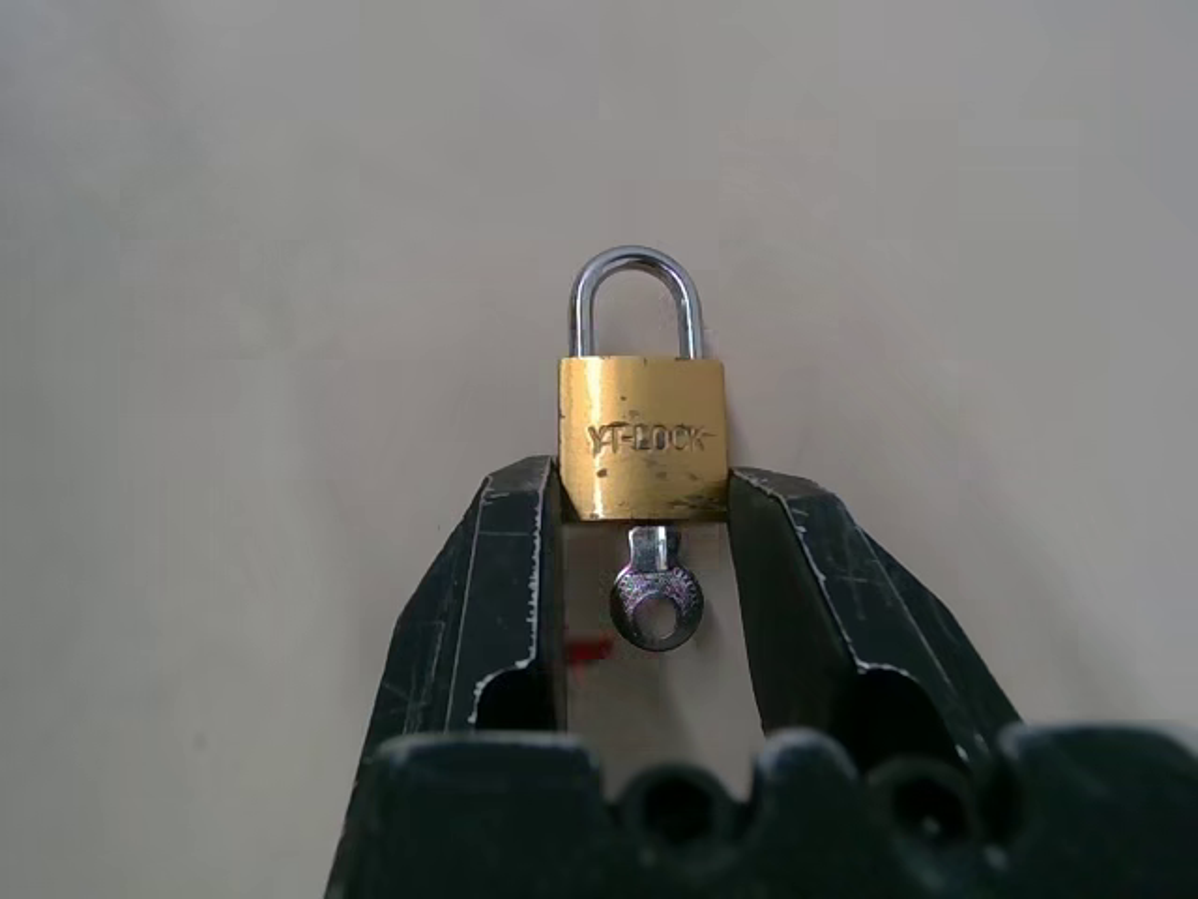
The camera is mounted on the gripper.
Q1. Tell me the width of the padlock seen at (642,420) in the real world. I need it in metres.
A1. Something like 0.023 m.

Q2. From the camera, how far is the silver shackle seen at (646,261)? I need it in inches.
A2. That's 4.4 in.

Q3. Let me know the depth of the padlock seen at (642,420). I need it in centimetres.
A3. That's 10.3 cm.

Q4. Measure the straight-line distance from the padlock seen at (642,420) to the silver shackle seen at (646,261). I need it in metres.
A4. approx 0.026 m

